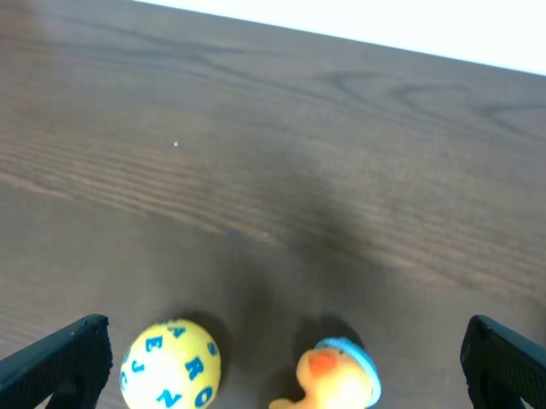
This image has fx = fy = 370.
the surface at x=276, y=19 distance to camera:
0.536 meters
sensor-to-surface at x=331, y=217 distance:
0.368 meters
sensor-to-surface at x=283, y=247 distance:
0.348 meters
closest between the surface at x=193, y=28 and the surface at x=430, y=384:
the surface at x=430, y=384
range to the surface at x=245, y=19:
0.548 meters
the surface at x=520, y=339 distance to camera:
0.075 meters
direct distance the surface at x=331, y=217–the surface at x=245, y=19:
0.353 meters
